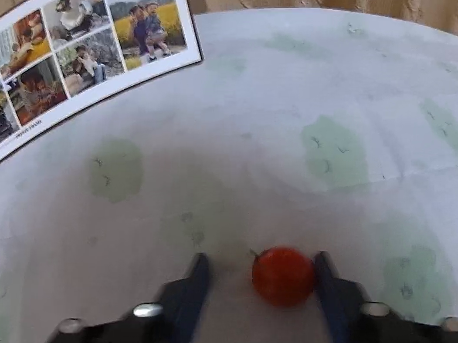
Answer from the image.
The tomato — how wide is it in reality (inches)? Return JSON.
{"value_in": 1.0}
please estimate depth for the tomato
Give it in inches. Return JSON.
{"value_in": 4.1}
